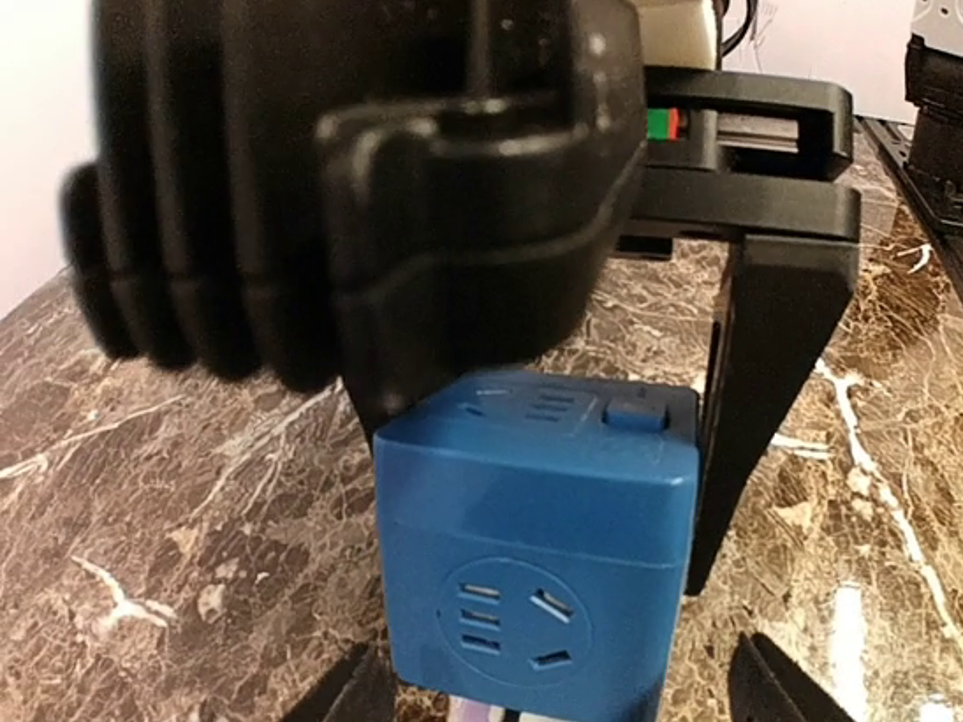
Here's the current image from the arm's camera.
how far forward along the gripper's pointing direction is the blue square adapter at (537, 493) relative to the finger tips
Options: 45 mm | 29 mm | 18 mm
18 mm

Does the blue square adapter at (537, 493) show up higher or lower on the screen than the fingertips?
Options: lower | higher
higher

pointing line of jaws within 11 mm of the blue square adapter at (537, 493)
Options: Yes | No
No

